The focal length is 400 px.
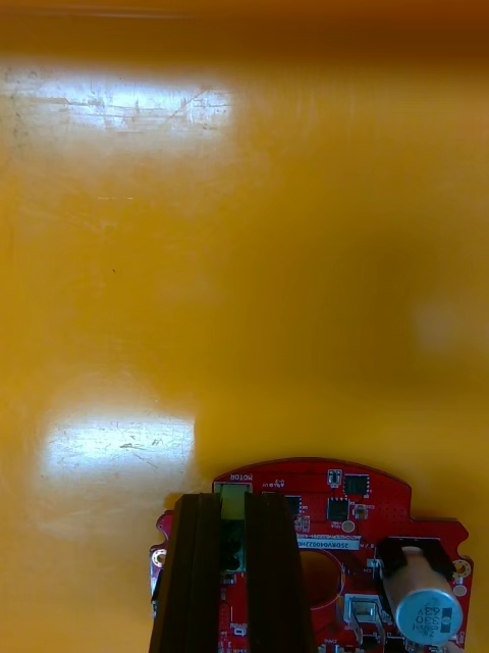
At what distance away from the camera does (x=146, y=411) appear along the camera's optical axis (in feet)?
0.346

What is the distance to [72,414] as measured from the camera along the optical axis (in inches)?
4.21

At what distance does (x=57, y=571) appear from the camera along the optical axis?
127 millimetres

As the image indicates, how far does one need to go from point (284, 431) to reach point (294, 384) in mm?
14

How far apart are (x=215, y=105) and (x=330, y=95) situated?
0.077ft

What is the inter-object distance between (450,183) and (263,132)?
0.135 feet

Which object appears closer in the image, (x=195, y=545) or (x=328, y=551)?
(x=195, y=545)

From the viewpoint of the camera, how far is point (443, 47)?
7.6 cm

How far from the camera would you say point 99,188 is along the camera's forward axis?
0.088 meters

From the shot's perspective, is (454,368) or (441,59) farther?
(454,368)

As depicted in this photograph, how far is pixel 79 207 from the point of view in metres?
0.089

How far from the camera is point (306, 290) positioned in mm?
93

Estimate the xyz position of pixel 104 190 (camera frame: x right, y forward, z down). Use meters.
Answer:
(-0.029, 0.088, -0.028)

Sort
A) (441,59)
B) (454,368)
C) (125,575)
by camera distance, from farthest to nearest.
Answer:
(125,575) → (454,368) → (441,59)

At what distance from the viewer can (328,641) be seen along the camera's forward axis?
0.120 meters

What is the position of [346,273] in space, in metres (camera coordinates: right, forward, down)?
(0.025, 0.091, -0.010)

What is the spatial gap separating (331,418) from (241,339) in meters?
0.032
